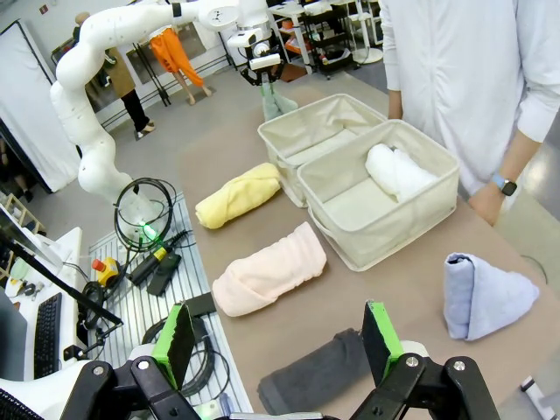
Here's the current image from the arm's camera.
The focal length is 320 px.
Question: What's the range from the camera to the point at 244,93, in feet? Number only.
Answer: 11.0

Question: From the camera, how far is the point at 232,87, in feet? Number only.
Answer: 11.6

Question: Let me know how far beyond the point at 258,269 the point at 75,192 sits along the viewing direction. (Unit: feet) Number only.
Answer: 8.6

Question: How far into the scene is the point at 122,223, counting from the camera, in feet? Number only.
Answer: 3.4

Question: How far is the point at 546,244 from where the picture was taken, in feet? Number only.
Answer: 4.3

